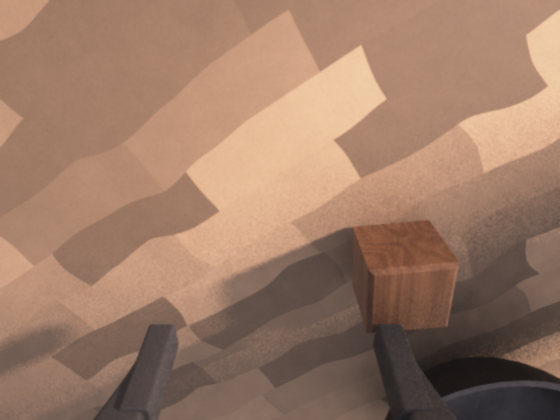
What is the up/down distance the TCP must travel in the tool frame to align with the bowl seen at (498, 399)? 7.0 centimeters down.
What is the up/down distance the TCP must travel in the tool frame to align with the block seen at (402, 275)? 2.4 centimeters up.
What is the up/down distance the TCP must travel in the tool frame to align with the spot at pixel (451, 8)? 8.9 centimeters up.
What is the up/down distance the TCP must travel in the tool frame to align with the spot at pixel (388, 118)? 6.1 centimeters up.
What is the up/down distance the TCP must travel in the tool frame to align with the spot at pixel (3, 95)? 6.8 centimeters up.
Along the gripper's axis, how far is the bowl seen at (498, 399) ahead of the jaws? 2.1 centimeters.
